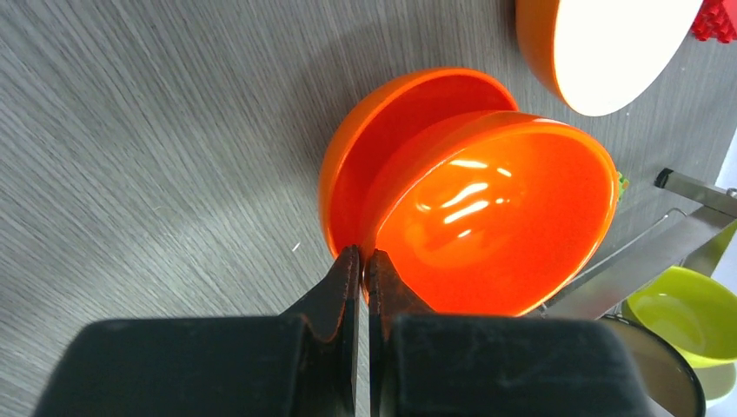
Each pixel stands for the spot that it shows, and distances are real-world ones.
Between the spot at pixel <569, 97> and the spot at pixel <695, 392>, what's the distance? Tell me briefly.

Just about 299 millimeters.

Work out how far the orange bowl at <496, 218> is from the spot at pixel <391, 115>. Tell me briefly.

Around 76 millimeters.

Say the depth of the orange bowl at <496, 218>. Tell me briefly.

Close to 190 millimeters.

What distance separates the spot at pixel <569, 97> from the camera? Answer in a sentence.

It's about 191 millimeters away.

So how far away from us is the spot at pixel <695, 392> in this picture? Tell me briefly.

Roughly 314 millimeters from the viewpoint.

